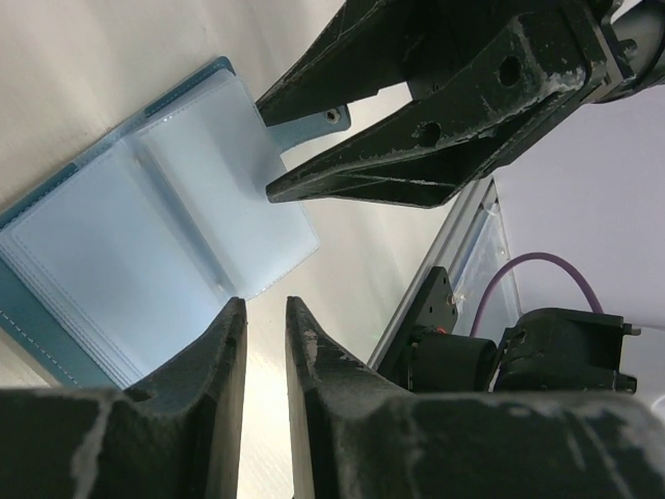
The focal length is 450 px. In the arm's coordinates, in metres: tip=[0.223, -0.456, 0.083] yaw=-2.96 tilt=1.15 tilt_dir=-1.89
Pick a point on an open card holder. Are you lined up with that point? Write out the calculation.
Open card holder: pixel (135, 240)
Where the gripper would land if lowered straight down: (159, 300)
Offset right in the picture ≈ -0.012 m
Offset up in the picture ≈ 0.025 m
Picture right, in the arm's axes = (cos(yaw), sin(yaw)) = (cos(-2.96), sin(-2.96)) = (-0.984, -0.181)
Picture up, in the arm's axes = (-sin(yaw), cos(yaw)) = (0.181, -0.984)
Move = offset right · picture right + offset up · picture up = -0.012 · (-0.984, -0.181) + 0.025 · (0.181, -0.984) = (0.016, -0.022) m
New position = tip + move = (0.223, -0.456) + (0.016, -0.022) = (0.239, -0.478) m
Length of the move = √(0.016² + (-0.022)²) = 0.027 m
Lined up (within 0.02 m)? 0.027 ≥ 0.02, so no
